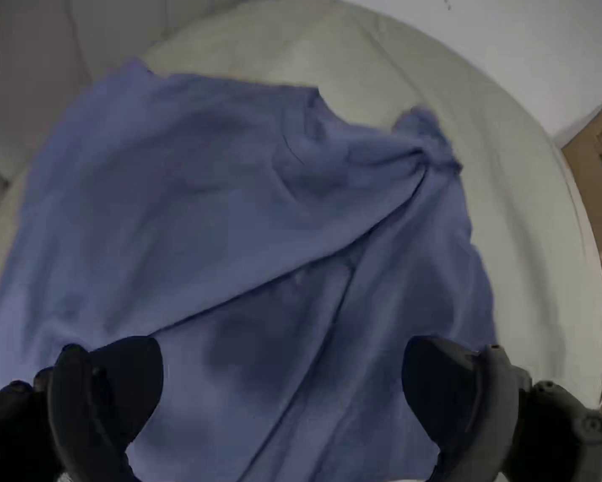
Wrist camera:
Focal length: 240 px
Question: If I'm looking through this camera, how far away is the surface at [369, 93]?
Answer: roughly 0.218 metres

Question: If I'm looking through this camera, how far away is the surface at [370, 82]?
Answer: roughly 0.231 metres

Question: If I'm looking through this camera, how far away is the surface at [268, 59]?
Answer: roughly 0.213 metres

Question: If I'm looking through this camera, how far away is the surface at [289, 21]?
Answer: roughly 0.283 metres

